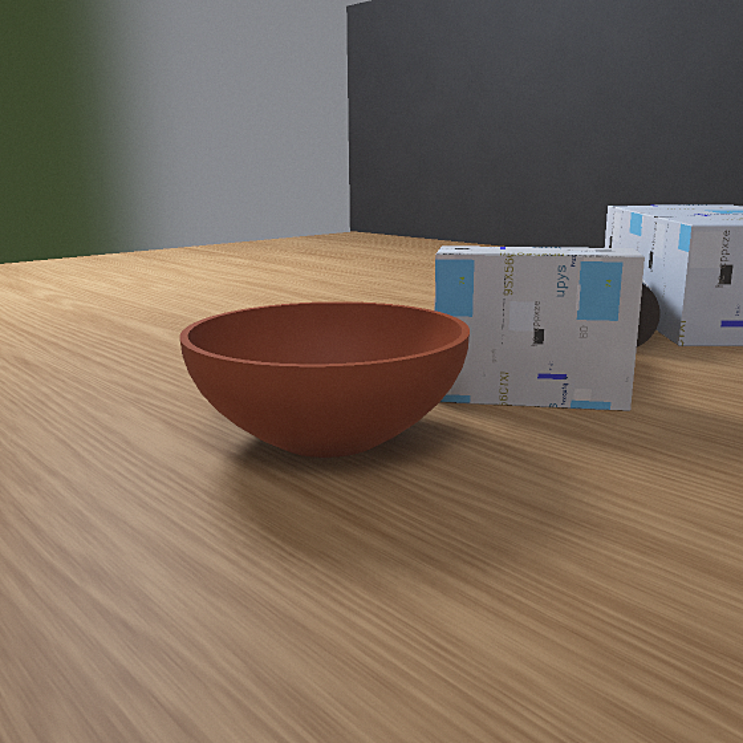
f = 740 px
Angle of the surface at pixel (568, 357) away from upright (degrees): 0°
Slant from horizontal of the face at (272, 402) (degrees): 68°
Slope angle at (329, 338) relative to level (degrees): 65°
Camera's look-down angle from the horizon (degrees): 16°
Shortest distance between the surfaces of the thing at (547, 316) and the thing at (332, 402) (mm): 10 mm
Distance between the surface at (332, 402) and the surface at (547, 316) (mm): 154 mm
